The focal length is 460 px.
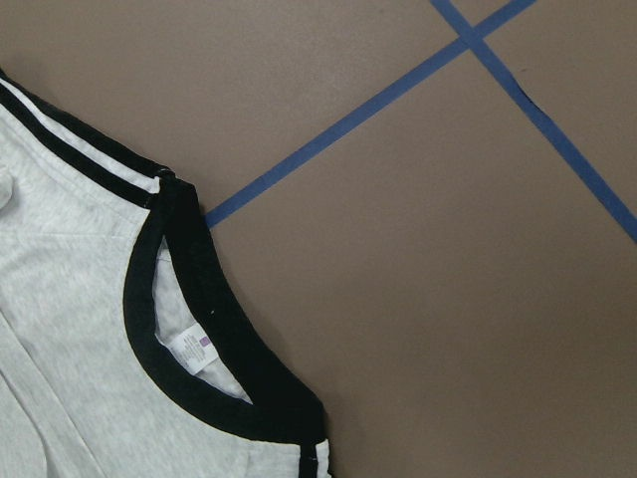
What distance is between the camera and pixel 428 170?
287 millimetres

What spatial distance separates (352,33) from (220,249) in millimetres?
169

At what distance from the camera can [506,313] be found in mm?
268

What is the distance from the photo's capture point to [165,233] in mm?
298

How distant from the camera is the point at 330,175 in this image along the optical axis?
0.293 m

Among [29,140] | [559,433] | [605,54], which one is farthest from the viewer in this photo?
[29,140]

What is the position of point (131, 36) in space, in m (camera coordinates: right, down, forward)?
(-0.134, -0.144, 0.328)

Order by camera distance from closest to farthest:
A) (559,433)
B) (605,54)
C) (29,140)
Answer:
(559,433) < (605,54) < (29,140)

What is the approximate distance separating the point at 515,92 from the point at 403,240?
0.383 ft

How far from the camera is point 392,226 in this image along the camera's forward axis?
283 mm

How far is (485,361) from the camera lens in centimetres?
26.5

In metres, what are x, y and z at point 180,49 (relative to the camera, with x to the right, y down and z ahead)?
(-0.097, -0.131, 0.320)

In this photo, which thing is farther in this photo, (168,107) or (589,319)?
(168,107)

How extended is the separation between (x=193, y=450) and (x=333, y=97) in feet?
0.779

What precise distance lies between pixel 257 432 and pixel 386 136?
19.7 cm

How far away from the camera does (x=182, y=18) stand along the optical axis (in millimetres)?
325

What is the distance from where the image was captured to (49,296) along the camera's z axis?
1.003 ft

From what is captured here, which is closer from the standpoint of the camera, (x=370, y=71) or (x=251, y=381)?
(x=251, y=381)

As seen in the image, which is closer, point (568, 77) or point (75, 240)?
point (568, 77)

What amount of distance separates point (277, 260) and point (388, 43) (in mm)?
161

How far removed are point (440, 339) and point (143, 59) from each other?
0.894ft

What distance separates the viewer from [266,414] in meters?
0.271

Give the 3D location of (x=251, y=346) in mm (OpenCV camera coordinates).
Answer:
(-41, 66, 279)
